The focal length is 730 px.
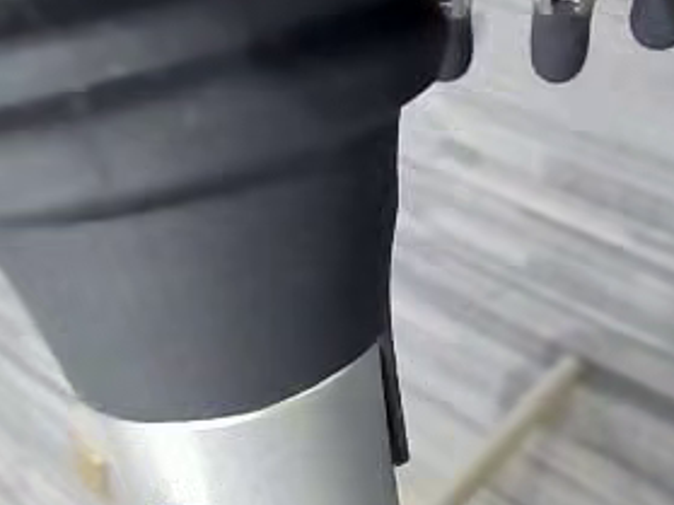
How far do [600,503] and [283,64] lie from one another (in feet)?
2.693

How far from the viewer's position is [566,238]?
70.4 centimetres

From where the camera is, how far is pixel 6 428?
1631mm

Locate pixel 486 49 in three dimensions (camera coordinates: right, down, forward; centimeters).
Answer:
(14.8, -20.1, 70.5)

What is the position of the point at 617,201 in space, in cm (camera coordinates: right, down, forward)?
(26.3, -4.8, 66.1)

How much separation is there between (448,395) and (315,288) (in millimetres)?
829

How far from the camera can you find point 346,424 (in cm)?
6.1

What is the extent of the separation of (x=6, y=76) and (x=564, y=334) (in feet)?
2.432

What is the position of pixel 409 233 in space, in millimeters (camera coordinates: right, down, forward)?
(83, -23, 827)

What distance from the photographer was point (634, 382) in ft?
2.295

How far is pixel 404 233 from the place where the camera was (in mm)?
832

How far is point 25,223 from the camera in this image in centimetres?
5.0

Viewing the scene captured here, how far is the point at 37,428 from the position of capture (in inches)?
60.69

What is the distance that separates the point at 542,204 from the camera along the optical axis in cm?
71.2

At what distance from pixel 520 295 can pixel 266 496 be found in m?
0.723

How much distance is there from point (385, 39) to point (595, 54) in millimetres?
653

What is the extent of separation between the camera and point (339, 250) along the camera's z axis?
0.053 metres
